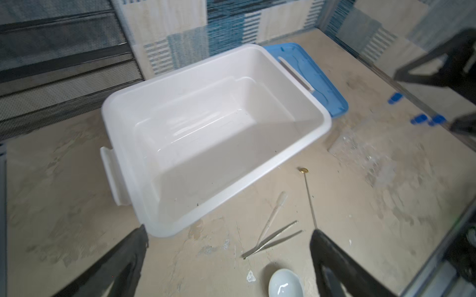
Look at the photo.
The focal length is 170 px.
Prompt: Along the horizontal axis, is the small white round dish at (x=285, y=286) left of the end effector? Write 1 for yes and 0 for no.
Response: 0

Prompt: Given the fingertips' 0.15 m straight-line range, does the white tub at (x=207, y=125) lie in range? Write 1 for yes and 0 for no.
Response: 0

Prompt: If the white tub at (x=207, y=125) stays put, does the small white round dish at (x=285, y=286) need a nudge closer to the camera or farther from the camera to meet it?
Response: farther

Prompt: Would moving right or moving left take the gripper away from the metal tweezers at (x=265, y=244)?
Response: left

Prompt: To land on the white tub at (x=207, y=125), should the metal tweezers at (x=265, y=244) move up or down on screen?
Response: up

